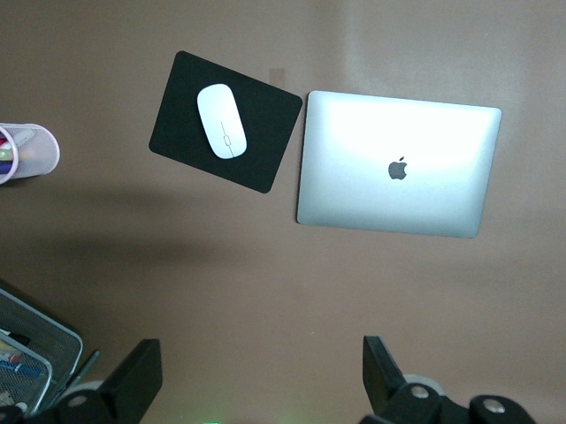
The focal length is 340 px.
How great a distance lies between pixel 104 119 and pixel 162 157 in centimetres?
10.6

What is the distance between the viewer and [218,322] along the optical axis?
60.8 centimetres

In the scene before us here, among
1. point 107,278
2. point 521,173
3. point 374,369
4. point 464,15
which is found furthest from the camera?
point 107,278

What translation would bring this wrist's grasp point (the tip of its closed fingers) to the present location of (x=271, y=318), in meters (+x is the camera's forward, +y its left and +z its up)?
(0.441, 0.016, -0.119)

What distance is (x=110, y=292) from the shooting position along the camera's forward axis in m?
0.598

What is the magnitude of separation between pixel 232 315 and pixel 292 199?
23.4cm

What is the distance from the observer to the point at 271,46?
0.514 m

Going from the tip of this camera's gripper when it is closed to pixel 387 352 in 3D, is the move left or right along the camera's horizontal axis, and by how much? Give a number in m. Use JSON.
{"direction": "right", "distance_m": 0.049}

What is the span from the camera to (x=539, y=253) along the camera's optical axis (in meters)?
0.578

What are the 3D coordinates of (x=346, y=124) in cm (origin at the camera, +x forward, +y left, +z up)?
(53.0, -9.4, 14.2)

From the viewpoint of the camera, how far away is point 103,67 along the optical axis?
1.709 ft

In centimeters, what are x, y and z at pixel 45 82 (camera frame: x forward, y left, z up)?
(52.6, 37.2, 20.7)

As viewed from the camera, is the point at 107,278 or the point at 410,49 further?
the point at 107,278

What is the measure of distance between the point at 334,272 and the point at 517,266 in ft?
1.033

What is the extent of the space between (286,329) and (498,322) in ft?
1.238

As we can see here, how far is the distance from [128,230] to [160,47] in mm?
297

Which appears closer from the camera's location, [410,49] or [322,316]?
[410,49]

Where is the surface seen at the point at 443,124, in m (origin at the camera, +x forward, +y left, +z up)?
(0.530, -0.245, 0.143)

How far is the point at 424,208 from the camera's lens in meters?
0.558

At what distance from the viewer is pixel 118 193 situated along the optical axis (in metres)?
0.561

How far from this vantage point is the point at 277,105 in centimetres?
53.0

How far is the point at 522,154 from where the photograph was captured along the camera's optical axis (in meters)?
0.544

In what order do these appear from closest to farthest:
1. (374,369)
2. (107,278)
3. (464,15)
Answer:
(374,369) < (464,15) < (107,278)

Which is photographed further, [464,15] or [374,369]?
[464,15]

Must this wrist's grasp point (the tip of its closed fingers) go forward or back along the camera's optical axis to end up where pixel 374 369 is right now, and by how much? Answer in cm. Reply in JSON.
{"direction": "back", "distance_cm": 3.5}

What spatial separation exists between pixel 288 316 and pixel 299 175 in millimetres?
250

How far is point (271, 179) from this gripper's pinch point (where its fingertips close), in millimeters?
409
